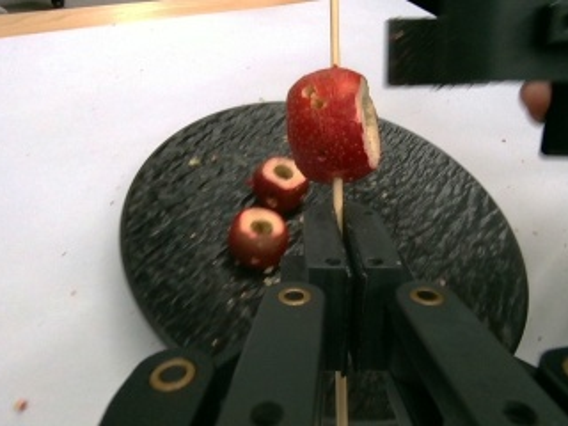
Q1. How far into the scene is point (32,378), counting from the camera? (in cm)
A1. 15.2 cm

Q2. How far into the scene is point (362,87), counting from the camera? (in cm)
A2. 8.3 cm

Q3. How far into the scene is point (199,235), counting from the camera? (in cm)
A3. 19.3 cm

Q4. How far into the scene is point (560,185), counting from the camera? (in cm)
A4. 28.9 cm

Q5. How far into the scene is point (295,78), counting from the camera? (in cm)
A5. 34.0 cm

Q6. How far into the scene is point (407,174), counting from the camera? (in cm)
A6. 24.8 cm

